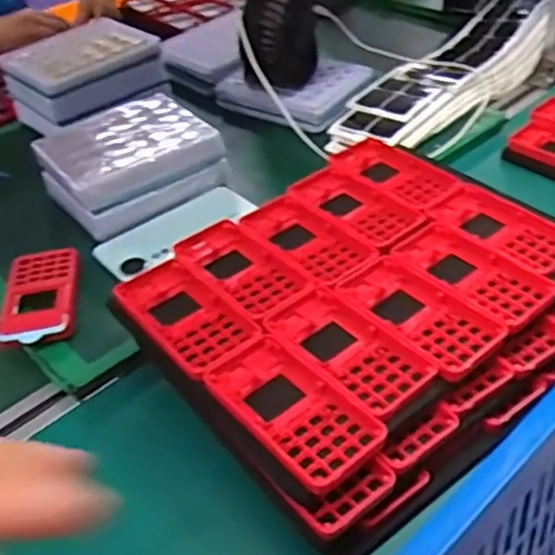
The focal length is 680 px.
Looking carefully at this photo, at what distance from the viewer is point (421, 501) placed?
1.515 ft

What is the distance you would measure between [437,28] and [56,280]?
0.905 meters

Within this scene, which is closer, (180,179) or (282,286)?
(282,286)

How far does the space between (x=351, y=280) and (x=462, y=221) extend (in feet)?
0.423

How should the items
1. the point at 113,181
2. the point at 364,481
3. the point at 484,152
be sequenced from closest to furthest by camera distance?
the point at 364,481 < the point at 113,181 < the point at 484,152

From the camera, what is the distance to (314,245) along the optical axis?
1.919 feet

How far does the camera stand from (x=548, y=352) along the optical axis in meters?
0.505

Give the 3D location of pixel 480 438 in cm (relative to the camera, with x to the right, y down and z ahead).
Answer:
(14.7, 11.7, 48.9)

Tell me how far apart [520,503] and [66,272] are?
1.479 ft

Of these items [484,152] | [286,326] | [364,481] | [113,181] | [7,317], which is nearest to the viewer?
[364,481]

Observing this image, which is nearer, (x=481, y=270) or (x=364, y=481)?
(x=364, y=481)

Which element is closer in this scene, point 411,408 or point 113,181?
point 411,408

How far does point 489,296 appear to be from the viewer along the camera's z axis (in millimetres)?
523

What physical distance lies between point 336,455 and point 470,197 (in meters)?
0.295

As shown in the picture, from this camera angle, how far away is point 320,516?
16.84 inches

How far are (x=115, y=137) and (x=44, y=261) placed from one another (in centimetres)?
16.1

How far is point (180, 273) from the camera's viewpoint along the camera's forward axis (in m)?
0.567

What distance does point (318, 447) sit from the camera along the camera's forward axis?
0.434m

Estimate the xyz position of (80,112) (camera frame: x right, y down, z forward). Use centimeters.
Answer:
(-23.4, -19.6, 82.5)

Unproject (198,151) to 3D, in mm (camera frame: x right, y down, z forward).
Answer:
(-84, -134, 733)

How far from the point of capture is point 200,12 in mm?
1180

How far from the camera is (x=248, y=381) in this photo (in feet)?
1.573

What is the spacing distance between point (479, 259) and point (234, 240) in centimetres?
20.9
